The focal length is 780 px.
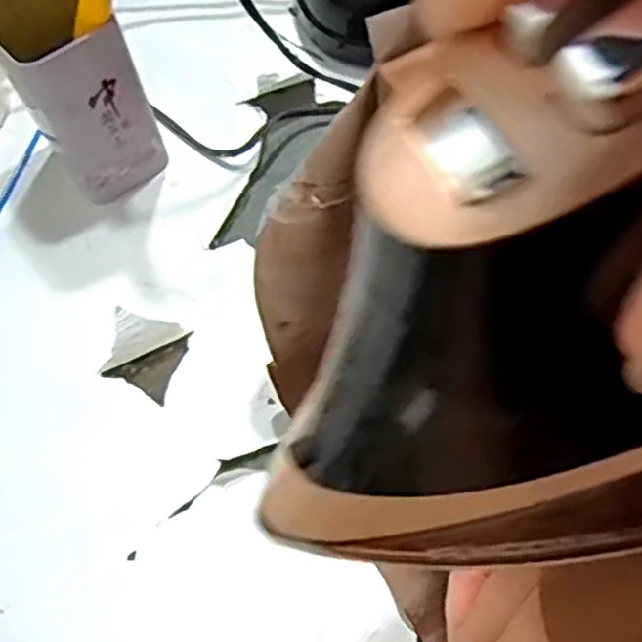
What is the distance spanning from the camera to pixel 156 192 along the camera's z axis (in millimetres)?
481

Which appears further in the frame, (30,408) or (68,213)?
(68,213)

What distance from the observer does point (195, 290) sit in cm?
44.9

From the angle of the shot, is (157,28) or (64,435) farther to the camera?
(157,28)

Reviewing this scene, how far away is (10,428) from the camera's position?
415 millimetres

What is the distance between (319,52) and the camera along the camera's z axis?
531mm

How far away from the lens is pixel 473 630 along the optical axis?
24.3 cm

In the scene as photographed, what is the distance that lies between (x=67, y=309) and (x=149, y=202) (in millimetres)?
84

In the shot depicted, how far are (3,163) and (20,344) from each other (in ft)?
0.49

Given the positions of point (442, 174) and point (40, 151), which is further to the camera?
point (40, 151)

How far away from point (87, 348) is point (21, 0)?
0.20 m

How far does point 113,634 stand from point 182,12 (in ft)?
1.37

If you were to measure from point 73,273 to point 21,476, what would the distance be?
126 mm

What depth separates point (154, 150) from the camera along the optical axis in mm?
480

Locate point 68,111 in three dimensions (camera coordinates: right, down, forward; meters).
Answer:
(-0.139, -0.115, 0.421)

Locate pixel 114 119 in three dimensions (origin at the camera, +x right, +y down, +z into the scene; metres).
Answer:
(-0.119, -0.116, 0.442)

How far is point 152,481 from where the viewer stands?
15.60 inches

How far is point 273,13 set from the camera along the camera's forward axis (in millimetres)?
563

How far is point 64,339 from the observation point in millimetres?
441

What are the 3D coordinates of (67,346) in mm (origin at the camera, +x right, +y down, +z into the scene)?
(-144, 14, 438)

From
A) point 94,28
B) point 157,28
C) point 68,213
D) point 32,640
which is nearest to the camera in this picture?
point 32,640

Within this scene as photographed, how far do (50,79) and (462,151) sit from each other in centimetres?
35.7

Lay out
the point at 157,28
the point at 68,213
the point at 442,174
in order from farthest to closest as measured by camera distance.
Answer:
the point at 157,28 > the point at 68,213 > the point at 442,174
